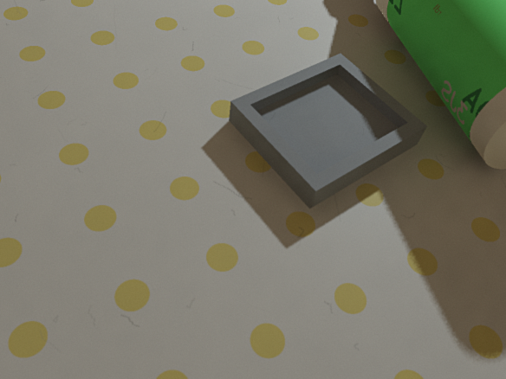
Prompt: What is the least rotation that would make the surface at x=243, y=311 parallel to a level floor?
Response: ~0 degrees

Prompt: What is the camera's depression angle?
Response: ~54 degrees

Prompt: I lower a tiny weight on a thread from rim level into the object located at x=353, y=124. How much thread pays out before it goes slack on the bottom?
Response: ~0.008 meters

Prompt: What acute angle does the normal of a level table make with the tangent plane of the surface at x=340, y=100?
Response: ~90 degrees

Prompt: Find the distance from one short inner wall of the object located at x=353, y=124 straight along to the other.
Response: ~0.070 meters

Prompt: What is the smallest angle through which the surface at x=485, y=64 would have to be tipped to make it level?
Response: ~55 degrees

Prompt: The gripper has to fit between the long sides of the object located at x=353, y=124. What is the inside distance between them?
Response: ~0.058 meters

